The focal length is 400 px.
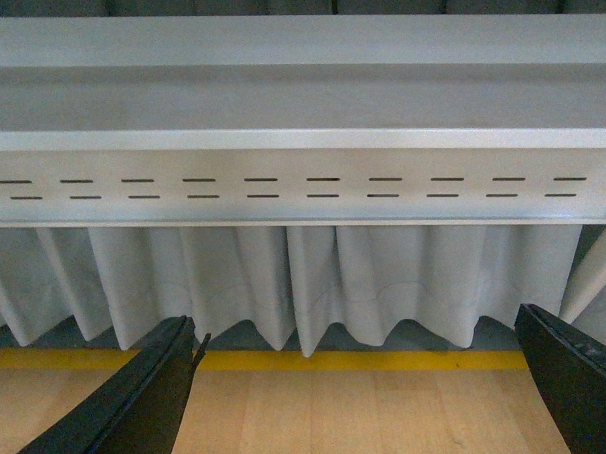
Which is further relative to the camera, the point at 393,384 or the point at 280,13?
the point at 393,384

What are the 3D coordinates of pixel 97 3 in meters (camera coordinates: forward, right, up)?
(0.634, -0.327, 0.356)

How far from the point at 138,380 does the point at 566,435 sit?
88 mm

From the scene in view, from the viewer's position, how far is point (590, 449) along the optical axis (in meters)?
0.08

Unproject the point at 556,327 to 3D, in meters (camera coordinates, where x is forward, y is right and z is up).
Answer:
(0.085, 0.055, -0.022)

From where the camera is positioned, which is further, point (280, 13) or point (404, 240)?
point (404, 240)

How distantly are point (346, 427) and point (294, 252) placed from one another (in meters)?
0.33

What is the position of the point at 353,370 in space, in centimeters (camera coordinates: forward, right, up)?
(81.4, 10.4, -29.5)

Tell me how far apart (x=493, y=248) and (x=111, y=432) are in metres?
0.80

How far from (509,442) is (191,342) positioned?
76.6 centimetres

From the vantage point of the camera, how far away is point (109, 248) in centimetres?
70.3

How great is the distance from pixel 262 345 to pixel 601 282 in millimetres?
661

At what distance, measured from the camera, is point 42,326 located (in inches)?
31.98

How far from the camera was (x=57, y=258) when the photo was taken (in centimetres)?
74.7

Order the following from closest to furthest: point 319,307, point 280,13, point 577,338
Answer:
point 577,338 < point 280,13 < point 319,307

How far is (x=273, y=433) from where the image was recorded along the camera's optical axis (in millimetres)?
698

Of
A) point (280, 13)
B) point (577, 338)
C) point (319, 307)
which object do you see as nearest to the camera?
point (577, 338)

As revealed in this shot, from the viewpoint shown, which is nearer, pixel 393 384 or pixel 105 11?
pixel 105 11

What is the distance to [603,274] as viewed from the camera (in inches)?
26.29

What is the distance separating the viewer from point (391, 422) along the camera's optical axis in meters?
0.71

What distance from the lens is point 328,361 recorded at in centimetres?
83.4

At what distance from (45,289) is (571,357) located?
93.1cm

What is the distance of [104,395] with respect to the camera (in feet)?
0.24
